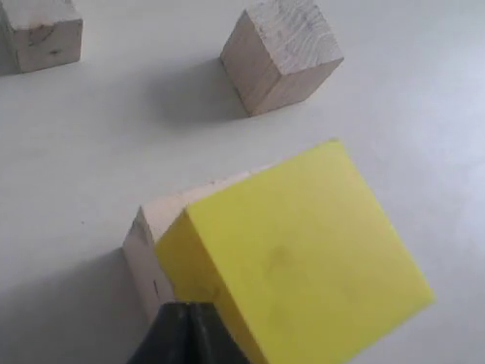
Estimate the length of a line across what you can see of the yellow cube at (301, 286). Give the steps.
Physical size: about 6.1 cm
Endpoints: (235, 184), (348, 359)
Size in pixels = sqrt((348 - 235)^2 + (359 - 184)^2) = 208 px
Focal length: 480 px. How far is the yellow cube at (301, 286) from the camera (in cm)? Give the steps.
Distance = focal length * physical size / size in pixels = 480 * 6.1 / 208 = 14.1 cm
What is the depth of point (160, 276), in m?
0.207
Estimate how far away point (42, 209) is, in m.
0.273
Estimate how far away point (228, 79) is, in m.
0.330
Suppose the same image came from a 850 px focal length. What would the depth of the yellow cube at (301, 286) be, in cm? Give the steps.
Distance = focal length * physical size / size in pixels = 850 * 6.1 / 208 = 24.9 cm
